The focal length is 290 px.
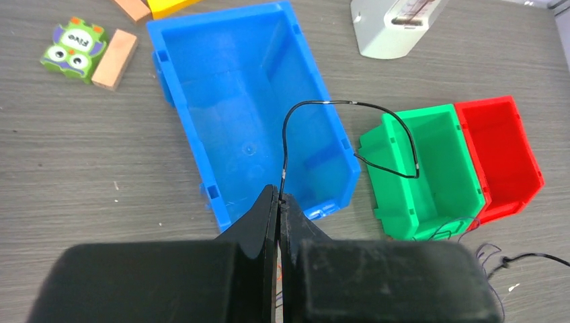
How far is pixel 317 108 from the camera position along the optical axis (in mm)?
317

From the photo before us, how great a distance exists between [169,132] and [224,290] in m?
0.362

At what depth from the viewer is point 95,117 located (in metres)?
0.342

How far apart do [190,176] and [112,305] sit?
343mm

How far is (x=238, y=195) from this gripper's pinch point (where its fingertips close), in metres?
0.225

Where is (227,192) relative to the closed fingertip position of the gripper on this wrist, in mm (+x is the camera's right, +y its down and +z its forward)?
(-69, 19, 214)

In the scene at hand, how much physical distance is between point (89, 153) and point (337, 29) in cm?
39.5

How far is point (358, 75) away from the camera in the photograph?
1.511 ft

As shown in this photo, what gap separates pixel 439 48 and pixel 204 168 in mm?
490

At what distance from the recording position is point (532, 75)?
22.85 inches

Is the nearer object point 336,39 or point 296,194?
point 296,194

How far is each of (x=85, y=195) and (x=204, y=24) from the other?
0.750 ft

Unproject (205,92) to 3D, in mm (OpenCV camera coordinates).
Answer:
(-105, -91, 381)

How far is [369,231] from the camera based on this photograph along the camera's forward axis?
0.410m

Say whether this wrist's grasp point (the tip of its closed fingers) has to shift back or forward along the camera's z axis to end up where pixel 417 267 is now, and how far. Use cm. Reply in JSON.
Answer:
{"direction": "back", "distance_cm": 11.7}

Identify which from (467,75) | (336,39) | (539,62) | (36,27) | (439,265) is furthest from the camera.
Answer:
(539,62)

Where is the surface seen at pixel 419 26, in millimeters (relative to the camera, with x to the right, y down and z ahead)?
(202, -203, 431)

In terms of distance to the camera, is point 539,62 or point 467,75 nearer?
point 467,75

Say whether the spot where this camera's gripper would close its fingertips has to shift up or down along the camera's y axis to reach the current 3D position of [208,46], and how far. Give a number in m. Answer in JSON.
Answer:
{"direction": "up", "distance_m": 0.147}

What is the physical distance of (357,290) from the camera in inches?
1.22

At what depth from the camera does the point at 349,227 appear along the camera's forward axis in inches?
15.86

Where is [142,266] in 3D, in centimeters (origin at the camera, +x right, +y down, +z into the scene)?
(-1.6, 1.2, 3.2)

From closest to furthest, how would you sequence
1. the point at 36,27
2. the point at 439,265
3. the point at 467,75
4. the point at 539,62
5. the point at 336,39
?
the point at 439,265, the point at 36,27, the point at 336,39, the point at 467,75, the point at 539,62

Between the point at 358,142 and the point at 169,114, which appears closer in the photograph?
the point at 169,114

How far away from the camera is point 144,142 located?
35.2 cm

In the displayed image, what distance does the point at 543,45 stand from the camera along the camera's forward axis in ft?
2.000

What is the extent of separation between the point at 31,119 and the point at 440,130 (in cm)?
51.5
